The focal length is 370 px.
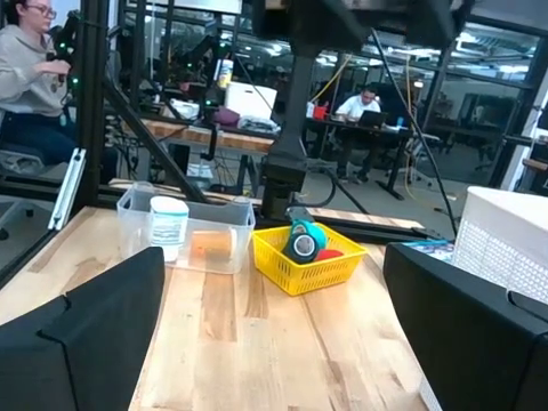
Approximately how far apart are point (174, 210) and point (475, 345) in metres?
0.47

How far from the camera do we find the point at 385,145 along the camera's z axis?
4.21 metres

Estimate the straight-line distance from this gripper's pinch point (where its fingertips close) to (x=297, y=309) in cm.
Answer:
39.8

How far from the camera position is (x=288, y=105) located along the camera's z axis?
665 mm

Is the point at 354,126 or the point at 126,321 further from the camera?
the point at 354,126

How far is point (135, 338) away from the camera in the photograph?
0.269 feet

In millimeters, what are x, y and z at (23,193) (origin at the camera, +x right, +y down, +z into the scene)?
(-458, -22, 646)

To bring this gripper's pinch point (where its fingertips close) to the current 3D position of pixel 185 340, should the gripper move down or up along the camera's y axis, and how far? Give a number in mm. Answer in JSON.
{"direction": "down", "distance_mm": 127}

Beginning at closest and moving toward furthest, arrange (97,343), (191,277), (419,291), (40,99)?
(97,343) → (419,291) → (191,277) → (40,99)

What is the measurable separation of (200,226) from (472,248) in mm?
338

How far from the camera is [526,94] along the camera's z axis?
14.367 ft

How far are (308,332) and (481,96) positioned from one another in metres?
4.90

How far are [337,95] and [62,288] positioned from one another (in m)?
3.98

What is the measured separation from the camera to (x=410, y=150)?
173.25 inches

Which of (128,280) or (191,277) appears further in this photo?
(191,277)

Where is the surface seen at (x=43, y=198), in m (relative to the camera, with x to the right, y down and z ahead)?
(-0.421, -0.014, 0.650)

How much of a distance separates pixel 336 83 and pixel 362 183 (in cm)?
113.1

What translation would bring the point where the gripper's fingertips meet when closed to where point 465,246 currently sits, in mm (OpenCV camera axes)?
(164, 17, 228)

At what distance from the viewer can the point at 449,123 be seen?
4632mm

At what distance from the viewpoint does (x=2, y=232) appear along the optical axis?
204.3 cm

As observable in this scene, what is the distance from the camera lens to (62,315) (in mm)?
63

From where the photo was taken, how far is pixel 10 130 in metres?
2.02

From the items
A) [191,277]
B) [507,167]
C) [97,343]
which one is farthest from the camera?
[507,167]

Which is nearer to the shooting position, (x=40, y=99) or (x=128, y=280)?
(x=128, y=280)

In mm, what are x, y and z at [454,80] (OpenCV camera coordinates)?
(2127, -1477, 4517)

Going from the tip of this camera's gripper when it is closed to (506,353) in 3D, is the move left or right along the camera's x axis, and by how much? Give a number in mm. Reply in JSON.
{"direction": "right", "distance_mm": 38}

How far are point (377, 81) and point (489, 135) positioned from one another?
1591 mm
